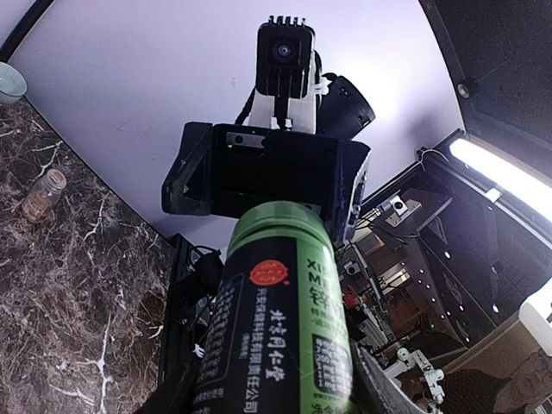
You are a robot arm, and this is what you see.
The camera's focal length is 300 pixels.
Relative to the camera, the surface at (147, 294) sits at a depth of 559 mm.
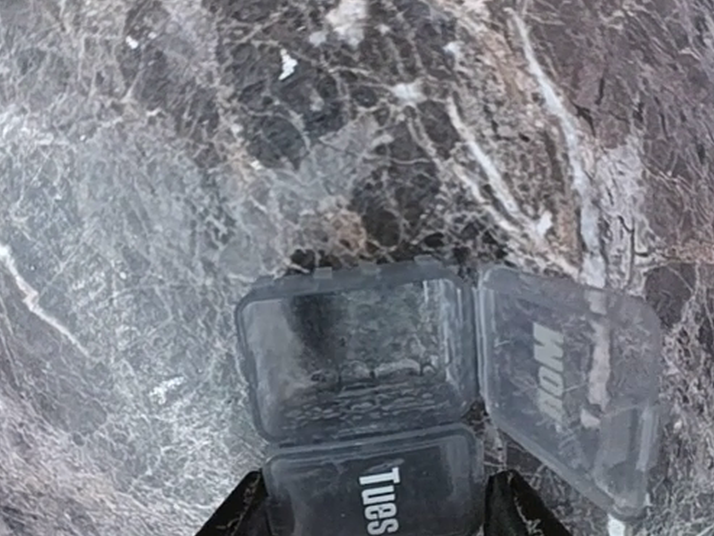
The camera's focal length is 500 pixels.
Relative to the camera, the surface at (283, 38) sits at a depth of 93 mm.
